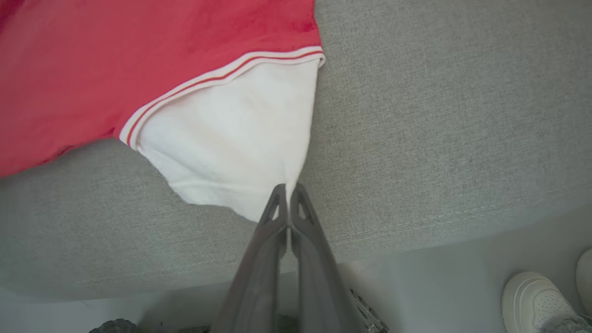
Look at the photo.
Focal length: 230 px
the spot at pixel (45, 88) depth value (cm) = 17.6
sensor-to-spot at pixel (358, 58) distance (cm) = 17.1
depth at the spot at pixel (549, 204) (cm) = 16.7
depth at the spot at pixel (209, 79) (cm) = 15.9
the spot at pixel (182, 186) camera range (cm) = 15.9
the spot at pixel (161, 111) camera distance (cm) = 15.5
